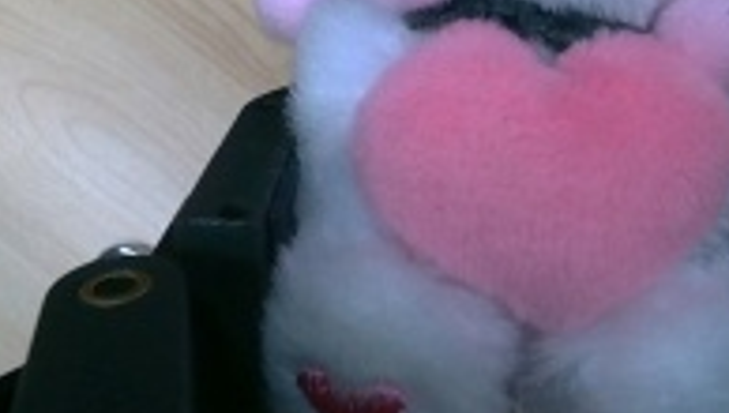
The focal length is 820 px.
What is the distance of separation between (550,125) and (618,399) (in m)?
0.024

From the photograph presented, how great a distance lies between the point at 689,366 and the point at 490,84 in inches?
1.17

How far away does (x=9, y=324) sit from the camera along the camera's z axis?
293 mm

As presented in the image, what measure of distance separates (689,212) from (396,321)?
0.028m

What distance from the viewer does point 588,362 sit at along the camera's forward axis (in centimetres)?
7.3

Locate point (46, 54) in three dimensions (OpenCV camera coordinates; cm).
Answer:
(-10.9, -5.3, 28.8)

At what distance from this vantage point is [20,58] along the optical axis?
290 millimetres

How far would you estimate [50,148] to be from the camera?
11.37 inches

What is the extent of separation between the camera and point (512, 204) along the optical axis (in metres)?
0.071

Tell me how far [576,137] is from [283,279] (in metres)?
0.031

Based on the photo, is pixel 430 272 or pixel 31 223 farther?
pixel 31 223

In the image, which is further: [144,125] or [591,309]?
[144,125]

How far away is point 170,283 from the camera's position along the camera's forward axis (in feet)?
0.244

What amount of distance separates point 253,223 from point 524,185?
0.025 metres

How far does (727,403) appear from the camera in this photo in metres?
0.069

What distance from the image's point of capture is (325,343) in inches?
3.02

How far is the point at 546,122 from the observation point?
2.78 inches

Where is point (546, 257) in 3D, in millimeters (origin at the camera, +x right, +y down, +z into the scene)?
(16, 4, 72)

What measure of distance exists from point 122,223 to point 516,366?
229mm

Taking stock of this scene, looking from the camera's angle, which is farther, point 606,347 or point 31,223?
point 31,223

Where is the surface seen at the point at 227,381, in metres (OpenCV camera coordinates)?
(-0.013, 0.017, 0.082)
